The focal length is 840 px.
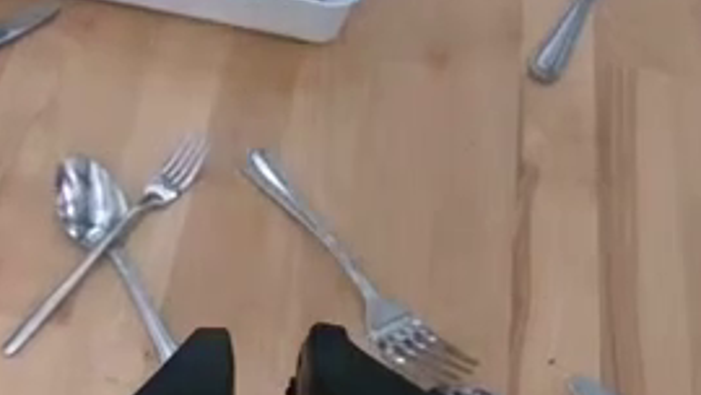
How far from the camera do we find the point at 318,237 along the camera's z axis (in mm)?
491

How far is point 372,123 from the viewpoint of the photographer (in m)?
0.544

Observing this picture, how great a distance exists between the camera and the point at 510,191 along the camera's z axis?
0.530 metres

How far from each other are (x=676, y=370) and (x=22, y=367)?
34.9cm

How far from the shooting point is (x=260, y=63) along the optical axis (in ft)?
1.837

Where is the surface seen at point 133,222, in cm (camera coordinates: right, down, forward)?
(-12.8, 1.4, 48.2)

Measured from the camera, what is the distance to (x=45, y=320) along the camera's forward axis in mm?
441

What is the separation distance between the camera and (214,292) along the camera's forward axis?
1.530 feet

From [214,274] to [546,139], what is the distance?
22.6 centimetres

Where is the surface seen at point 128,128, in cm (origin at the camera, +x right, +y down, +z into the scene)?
(-14.1, -4.4, 51.9)

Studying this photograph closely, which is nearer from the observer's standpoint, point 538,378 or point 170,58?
point 538,378

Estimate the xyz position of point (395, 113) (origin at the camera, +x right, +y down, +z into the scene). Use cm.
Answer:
(2.6, -5.3, 55.2)

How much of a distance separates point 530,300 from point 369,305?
9.0cm

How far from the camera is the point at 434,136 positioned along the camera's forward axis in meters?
0.545

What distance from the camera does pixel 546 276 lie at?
19.73 inches

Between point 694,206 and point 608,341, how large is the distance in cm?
11.1

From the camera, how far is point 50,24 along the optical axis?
55.5cm

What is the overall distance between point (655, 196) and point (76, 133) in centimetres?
35.3

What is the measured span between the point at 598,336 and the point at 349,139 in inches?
7.16
